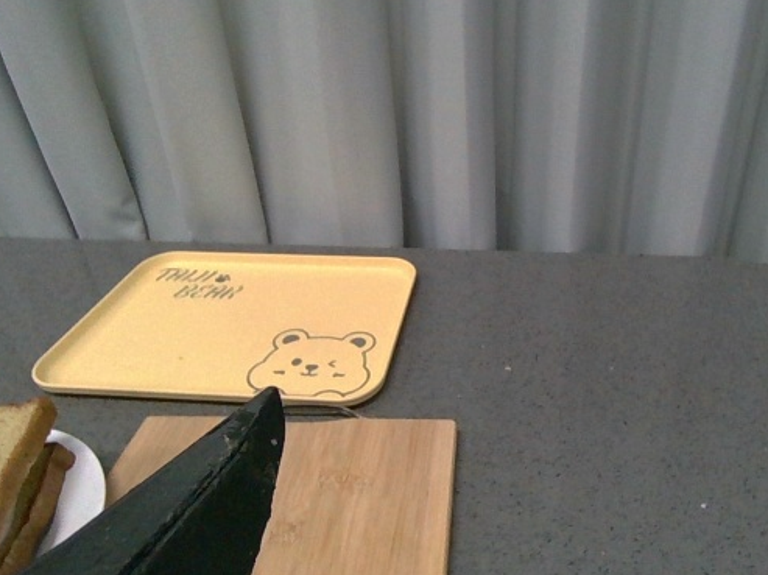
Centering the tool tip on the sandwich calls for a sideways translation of 28 centimetres to the left.
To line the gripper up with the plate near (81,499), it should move 26 centimetres to the left and 26 centimetres down.
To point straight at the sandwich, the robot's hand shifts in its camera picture down.
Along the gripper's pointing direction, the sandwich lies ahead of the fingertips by 18 centimetres.
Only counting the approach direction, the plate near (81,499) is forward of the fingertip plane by 19 centimetres.
